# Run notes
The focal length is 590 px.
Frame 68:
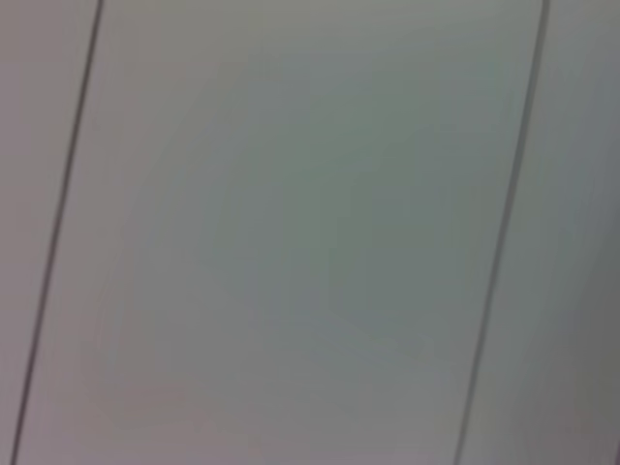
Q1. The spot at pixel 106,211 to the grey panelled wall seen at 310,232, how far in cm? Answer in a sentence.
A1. The grey panelled wall seen at 310,232 lies at a distance from the spot at pixel 106,211 of about 13.8 cm.

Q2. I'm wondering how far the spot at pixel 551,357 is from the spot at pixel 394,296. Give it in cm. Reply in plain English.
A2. Straight-line distance, the spot at pixel 394,296 to the spot at pixel 551,357: 24.7 cm.

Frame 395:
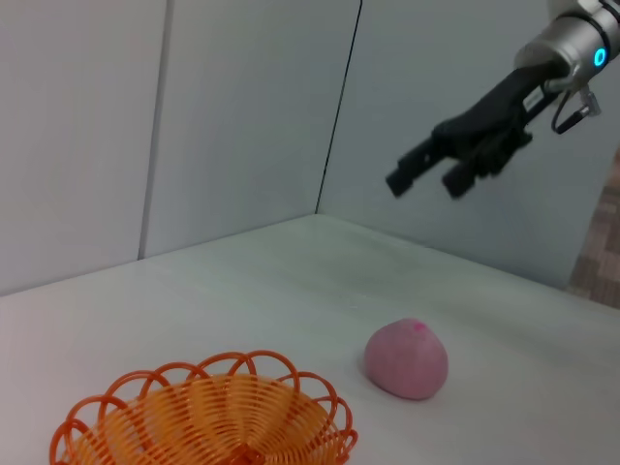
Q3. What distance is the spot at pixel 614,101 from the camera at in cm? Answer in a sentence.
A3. The range from the camera to the spot at pixel 614,101 is 74.7 cm.

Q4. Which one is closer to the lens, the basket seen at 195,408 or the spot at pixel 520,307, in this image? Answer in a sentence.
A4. Comparing the basket seen at 195,408 and the spot at pixel 520,307, the smaller distance from the camera belongs to the basket seen at 195,408.

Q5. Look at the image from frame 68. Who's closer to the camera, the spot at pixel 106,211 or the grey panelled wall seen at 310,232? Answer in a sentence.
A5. Of the spot at pixel 106,211 and the grey panelled wall seen at 310,232, the shallower in depth is the spot at pixel 106,211.

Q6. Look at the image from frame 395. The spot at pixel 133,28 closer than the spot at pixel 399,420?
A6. no

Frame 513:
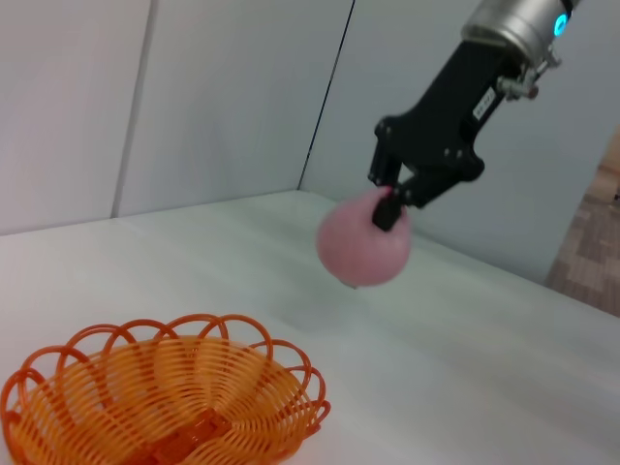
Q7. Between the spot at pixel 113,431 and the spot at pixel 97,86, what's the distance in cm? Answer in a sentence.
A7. The distance separating the spot at pixel 113,431 and the spot at pixel 97,86 is roughly 31.4 cm.

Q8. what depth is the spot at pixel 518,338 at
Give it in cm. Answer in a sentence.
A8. The camera is separated from the spot at pixel 518,338 by 58.4 cm.

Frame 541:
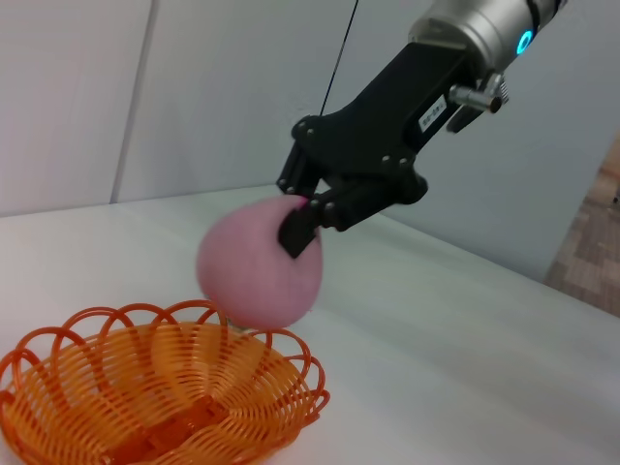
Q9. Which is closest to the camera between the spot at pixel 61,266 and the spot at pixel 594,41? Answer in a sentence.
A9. When the spot at pixel 61,266 and the spot at pixel 594,41 are compared by distance to the camera, the closer is the spot at pixel 61,266.

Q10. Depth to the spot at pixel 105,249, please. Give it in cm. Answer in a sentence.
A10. From where the picture was taken, the spot at pixel 105,249 is about 47.9 cm away.

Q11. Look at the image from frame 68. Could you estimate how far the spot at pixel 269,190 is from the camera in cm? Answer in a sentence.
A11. Relative to the camera, the spot at pixel 269,190 sits at a depth of 40.3 cm.

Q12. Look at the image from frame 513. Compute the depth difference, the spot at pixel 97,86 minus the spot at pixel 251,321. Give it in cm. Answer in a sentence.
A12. From the viewpoint, the spot at pixel 97,86 is farther than the spot at pixel 251,321 by approximately 13.3 cm.

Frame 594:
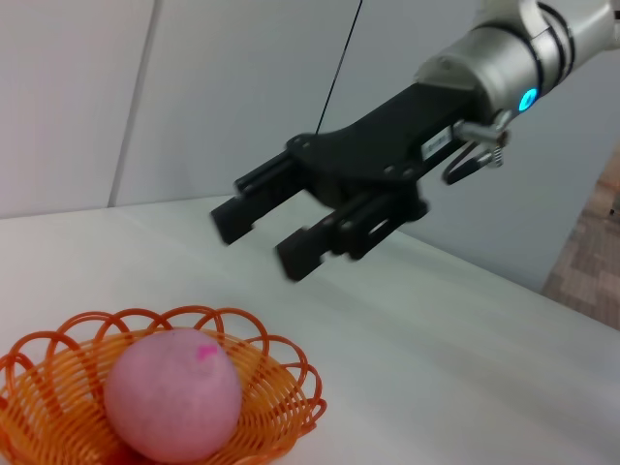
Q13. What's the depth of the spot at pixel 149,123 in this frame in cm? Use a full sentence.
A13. The distance from the camera to the spot at pixel 149,123 comes out to 56.6 cm.

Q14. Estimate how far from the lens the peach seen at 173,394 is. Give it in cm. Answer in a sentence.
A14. The camera depth at the peach seen at 173,394 is 26.5 cm.

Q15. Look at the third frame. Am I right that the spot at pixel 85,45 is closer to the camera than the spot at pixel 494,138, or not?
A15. yes

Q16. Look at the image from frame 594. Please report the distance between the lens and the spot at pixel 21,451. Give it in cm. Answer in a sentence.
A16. From the lens, the spot at pixel 21,451 is about 23.4 cm away.

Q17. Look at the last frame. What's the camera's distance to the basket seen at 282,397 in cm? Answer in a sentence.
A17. The basket seen at 282,397 lies at roughly 32.6 cm from the camera.

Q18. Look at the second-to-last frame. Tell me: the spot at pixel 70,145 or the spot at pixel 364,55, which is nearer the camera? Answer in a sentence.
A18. Weighing the spot at pixel 70,145 against the spot at pixel 364,55 for camera distance, the nearer is the spot at pixel 70,145.

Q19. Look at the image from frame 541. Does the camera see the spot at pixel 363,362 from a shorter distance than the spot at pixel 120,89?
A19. yes

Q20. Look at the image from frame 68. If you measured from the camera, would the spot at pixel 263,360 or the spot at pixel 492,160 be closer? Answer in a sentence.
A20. Of the spot at pixel 492,160 and the spot at pixel 263,360, the one nearer the lens is the spot at pixel 263,360.

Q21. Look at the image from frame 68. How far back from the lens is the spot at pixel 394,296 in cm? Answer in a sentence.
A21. In camera coordinates, the spot at pixel 394,296 has a depth of 45.4 cm.

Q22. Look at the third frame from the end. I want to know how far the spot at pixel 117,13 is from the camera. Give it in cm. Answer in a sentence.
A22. Relative to the camera, the spot at pixel 117,13 sits at a depth of 48.9 cm.

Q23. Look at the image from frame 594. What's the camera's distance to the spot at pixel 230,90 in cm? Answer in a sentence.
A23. Along the camera's viewing axis, the spot at pixel 230,90 is 64.8 cm out.

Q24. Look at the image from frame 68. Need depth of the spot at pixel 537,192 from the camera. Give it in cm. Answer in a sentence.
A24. The range from the camera to the spot at pixel 537,192 is 55.7 cm.

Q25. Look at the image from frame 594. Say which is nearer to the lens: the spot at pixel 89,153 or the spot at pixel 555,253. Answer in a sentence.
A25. The spot at pixel 89,153 and the spot at pixel 555,253 differ in depth, and the closer of them is the spot at pixel 89,153.

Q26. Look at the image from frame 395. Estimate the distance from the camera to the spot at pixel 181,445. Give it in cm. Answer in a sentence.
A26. Looking through the camera, the spot at pixel 181,445 is about 33.2 cm away.

